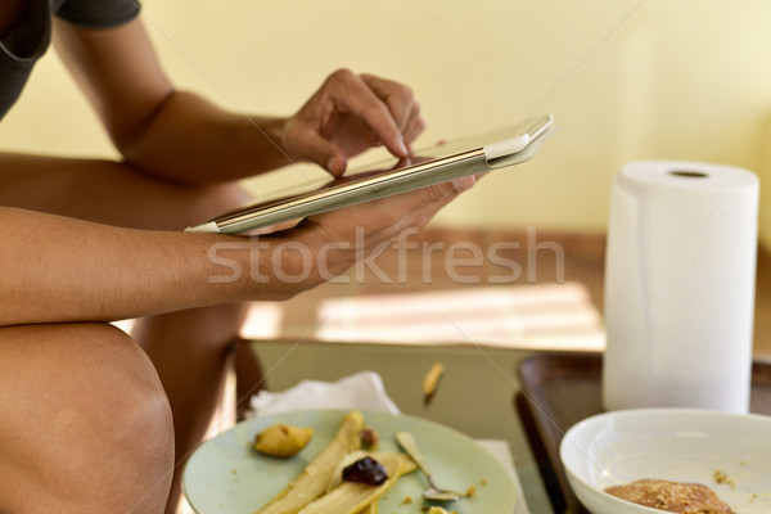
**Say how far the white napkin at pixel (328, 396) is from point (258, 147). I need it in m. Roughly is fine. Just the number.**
0.27

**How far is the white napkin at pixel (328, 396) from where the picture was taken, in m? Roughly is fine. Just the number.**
1.18

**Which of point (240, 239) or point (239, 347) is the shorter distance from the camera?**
point (240, 239)

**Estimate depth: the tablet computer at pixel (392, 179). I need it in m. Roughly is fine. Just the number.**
0.97

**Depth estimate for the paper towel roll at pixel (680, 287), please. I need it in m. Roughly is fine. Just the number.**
1.13

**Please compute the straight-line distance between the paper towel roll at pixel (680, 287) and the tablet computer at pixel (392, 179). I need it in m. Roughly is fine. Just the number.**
0.29

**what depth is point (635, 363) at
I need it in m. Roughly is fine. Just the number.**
1.15

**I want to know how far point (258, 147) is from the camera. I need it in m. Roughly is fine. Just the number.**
1.33

